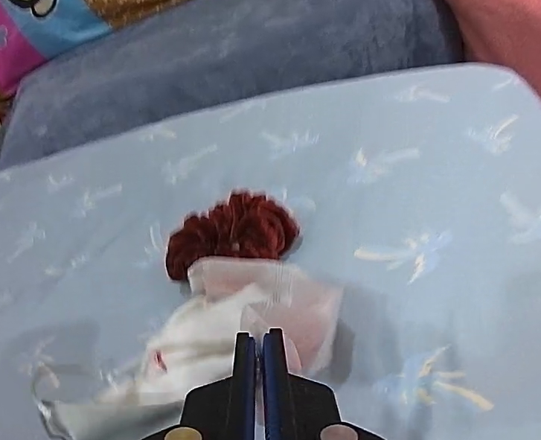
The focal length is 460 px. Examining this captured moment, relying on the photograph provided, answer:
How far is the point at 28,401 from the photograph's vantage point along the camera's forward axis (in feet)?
0.836

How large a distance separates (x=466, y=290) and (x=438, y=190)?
0.265 ft

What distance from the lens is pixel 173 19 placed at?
79.6cm

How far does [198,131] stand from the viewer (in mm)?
426

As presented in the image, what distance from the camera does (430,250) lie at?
25.5cm

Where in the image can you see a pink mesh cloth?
[302, 304]

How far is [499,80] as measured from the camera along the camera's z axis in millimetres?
365

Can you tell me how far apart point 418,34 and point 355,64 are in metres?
0.114

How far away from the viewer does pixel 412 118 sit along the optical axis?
0.353 meters

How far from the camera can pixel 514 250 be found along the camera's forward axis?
23.7cm

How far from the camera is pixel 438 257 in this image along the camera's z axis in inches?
9.88

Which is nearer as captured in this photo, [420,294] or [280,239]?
[420,294]

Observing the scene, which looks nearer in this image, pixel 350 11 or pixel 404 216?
pixel 404 216

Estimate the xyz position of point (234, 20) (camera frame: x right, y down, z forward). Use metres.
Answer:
(-0.056, -0.323, 0.698)

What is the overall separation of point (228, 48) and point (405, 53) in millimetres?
255

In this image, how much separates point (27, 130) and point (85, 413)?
1.832 feet

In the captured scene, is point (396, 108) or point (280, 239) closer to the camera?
point (280, 239)

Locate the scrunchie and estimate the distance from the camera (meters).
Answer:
[231, 233], 0.277 meters

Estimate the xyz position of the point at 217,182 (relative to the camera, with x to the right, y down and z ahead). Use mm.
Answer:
(-41, -29, 357)
